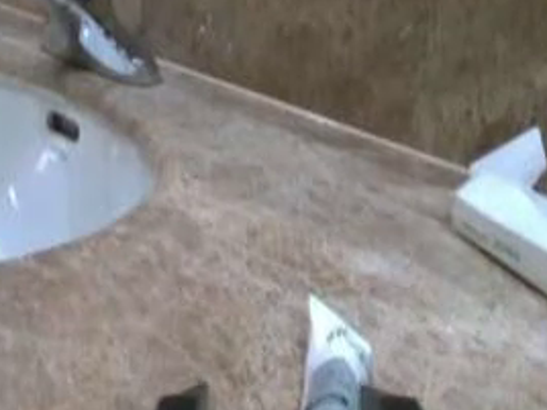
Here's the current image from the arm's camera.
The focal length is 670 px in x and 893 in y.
Between the spot at pixel [464, 390] and the spot at pixel [213, 125], the nearer to the camera turns out to be the spot at pixel [464, 390].
Depth comparison of the spot at pixel [501, 115] and the spot at pixel [503, 337]: the farther is the spot at pixel [501, 115].
From the viewpoint of this photo, the spot at pixel [9, 392] is 26.4 centimetres away.
The Euclidean distance from the spot at pixel [386, 98] to the spot at pixel [464, 390] measures 29.4 centimetres.
The spot at pixel [386, 98] lies at roughly 56.1 centimetres from the camera.
Straight-line distance, the spot at pixel [9, 392] to the spot at pixel [213, 125]: 31.9 centimetres.
Straight-line distance, the spot at pixel [501, 115] to the spot at pixel [98, 105]: 33.6 centimetres.
